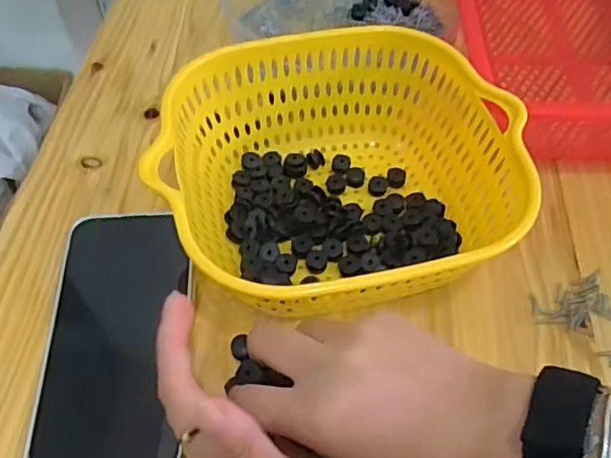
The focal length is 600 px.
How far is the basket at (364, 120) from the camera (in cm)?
37.0
